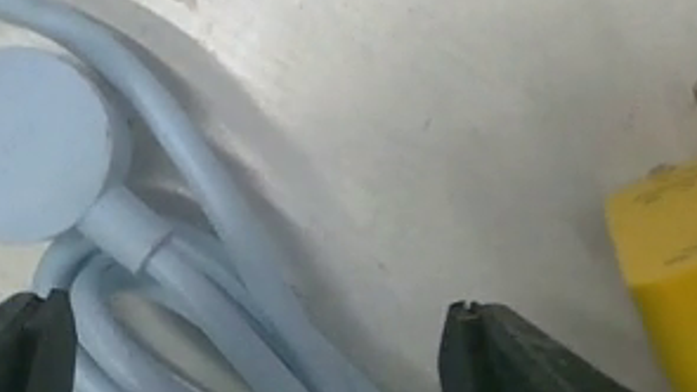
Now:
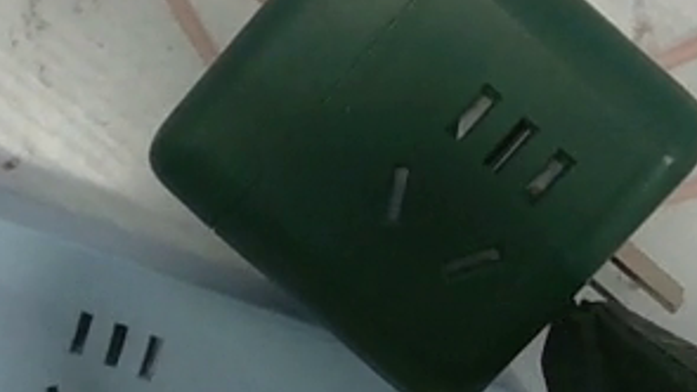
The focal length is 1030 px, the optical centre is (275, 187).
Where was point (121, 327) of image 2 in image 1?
out of view
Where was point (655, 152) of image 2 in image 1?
out of view
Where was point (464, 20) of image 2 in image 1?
out of view
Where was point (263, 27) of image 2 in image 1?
out of view
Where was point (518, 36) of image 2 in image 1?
out of view
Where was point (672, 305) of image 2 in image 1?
out of view
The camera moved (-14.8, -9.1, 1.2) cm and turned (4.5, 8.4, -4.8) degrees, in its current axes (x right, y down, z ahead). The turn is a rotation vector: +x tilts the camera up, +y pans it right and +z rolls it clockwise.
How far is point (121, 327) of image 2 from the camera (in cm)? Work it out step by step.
Same point in image 1: out of view, so can't triangulate
Estimated depth ≈ 17.6 cm
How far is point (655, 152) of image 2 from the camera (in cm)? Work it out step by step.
Same point in image 1: out of view, so can't triangulate
Estimated depth ≈ 13.1 cm
